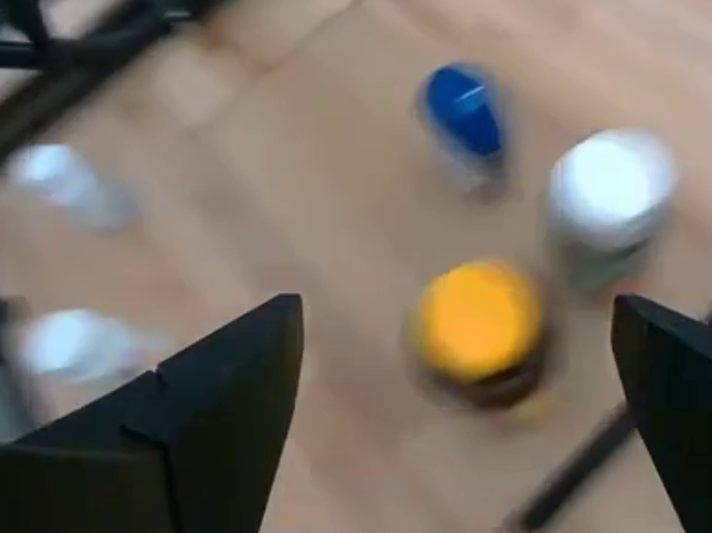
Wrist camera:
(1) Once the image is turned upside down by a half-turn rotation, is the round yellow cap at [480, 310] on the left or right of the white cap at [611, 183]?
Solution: right
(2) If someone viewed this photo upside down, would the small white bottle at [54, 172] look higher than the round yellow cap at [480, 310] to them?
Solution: no
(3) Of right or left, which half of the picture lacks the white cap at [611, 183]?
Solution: left
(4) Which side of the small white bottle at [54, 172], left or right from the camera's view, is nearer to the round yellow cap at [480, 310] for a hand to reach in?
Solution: right
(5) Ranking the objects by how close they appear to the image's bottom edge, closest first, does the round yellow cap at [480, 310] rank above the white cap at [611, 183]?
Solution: yes
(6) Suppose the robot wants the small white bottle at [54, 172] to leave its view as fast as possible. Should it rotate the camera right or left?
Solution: right
